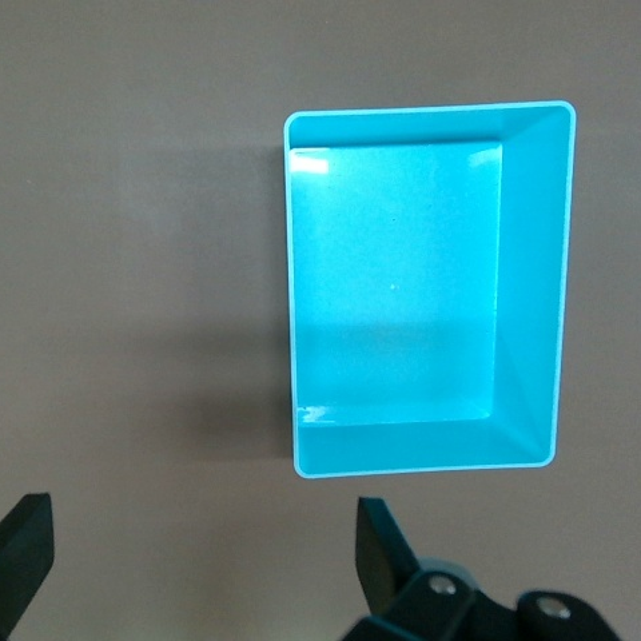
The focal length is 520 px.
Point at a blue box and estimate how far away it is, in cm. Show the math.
Position in the image: (534, 282)
Edges: (428, 109), (439, 471)
Size in the image = √((439 − 428)² + (471 − 109)²) = 362 px
Real size ≈ 32.1 cm
Distance = focal length × real size / size in the image = 520 × 32.1 / 362 = 46.1 cm
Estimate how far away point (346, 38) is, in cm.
50.7
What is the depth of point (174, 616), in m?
0.604
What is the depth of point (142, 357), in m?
0.556
